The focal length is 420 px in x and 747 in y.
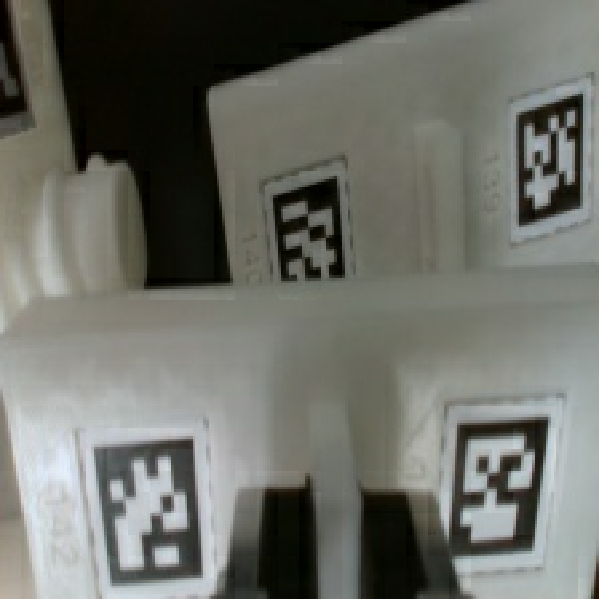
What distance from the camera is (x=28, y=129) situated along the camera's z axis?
0.365ft

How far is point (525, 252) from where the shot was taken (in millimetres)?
134

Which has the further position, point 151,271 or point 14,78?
point 151,271

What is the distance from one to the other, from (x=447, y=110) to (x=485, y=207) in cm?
2.1

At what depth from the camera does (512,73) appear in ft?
0.41

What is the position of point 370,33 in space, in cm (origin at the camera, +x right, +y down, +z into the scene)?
(2.1, -4.6, 13.2)

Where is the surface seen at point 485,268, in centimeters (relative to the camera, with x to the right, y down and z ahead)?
(5.8, -0.5, 13.5)

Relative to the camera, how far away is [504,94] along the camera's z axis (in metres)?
0.13

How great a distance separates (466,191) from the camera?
5.13 inches

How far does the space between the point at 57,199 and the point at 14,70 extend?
25 mm

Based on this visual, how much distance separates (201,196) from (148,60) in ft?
0.09

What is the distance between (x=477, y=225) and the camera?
13.2 cm

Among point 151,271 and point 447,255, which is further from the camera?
point 151,271

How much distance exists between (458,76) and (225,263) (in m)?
0.08

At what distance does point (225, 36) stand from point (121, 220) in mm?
48

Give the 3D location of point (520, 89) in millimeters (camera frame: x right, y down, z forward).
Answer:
(64, -34, 126)

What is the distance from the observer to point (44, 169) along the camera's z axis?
11.6 cm

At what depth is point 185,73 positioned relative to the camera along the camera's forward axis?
13.2cm

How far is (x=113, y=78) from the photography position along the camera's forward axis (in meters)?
0.13

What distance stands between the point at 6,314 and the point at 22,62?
1.54 inches
